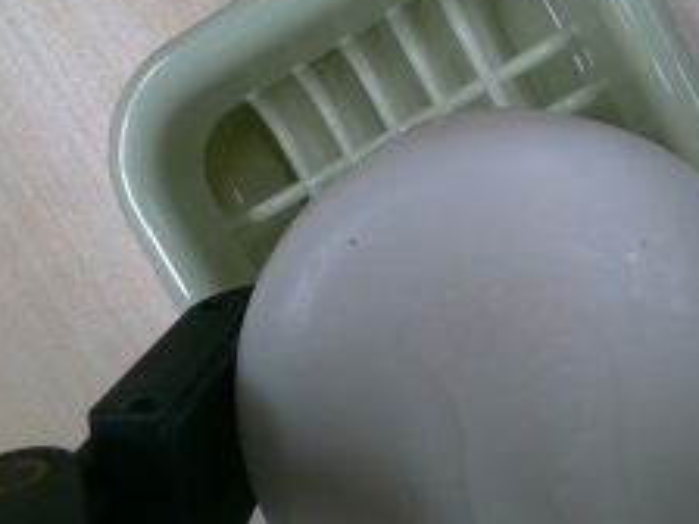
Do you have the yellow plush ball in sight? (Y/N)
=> N
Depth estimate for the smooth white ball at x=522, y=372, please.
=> 6.5cm
